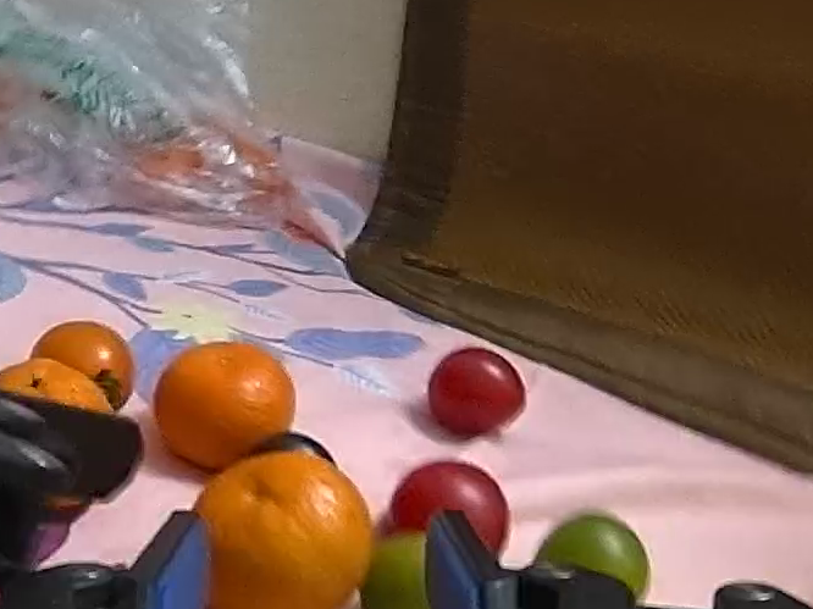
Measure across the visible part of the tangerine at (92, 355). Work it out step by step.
Actual span ≈ 2.9 cm
Edge pixels: (51, 327), (134, 383)
Apparent span = √((134 - 51)² + (383 - 327)²) = 100 px
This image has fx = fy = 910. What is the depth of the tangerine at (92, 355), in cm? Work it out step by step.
Distance from the camera = focal length · actual span / apparent span = 910 · 2.9 / 100 = 26.4 cm
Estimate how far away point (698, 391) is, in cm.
33.6
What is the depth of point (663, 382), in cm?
34.1
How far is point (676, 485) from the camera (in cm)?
26.6
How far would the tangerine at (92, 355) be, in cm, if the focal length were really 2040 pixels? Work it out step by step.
Distance from the camera = focal length · actual span / apparent span = 2040 · 2.9 / 100 = 59.2 cm
